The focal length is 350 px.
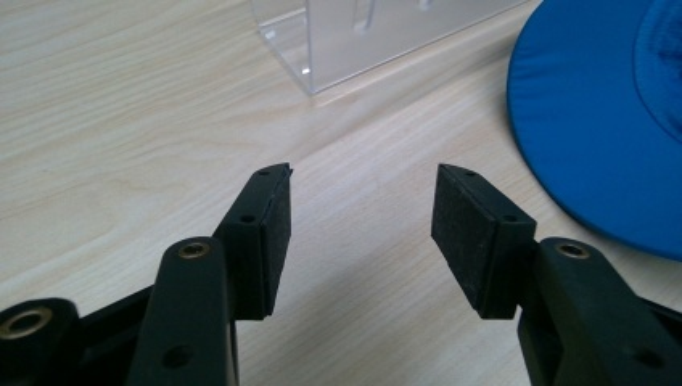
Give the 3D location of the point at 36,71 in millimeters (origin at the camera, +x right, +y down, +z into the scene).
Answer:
(-163, -65, 186)

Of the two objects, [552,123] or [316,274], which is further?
[552,123]

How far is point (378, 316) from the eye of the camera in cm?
13.0

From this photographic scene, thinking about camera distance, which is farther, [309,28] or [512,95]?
[512,95]

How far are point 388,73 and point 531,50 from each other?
0.238ft

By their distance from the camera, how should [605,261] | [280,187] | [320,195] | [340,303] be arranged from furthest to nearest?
[320,195] → [340,303] → [280,187] → [605,261]

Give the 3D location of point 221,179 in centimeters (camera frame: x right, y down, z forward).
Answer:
(-5.4, -0.6, 15.7)

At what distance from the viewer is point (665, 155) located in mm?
152

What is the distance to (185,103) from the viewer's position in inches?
7.01

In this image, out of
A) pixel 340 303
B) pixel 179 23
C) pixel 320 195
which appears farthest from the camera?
pixel 179 23

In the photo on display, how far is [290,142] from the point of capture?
0.551 ft

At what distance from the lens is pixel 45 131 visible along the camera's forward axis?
167 millimetres

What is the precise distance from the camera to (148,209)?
148mm

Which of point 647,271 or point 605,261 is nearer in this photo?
point 605,261

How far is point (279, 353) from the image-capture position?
12.3 cm

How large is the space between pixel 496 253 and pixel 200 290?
61 millimetres

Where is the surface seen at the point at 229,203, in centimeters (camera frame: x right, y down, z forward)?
(-4.8, 0.4, 15.1)

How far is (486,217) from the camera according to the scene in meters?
0.078

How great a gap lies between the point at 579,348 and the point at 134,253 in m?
0.146

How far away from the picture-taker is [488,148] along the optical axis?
170mm

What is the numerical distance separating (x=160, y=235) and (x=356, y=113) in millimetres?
107

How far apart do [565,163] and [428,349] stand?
10.7 centimetres

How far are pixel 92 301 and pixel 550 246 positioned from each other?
0.150m
